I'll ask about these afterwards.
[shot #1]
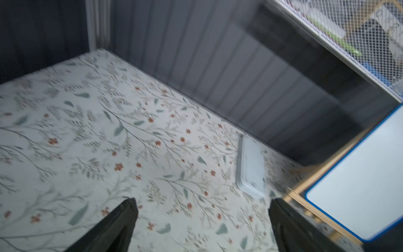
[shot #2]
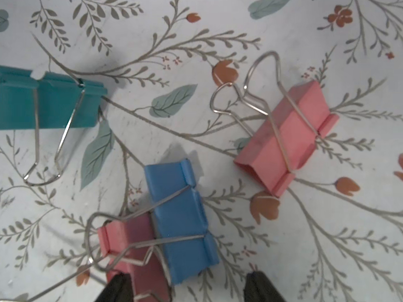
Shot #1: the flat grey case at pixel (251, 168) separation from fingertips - 0.39 m.
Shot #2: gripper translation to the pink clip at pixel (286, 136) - 0.05 m to the right, then 0.04 m up, then 0.05 m forward.
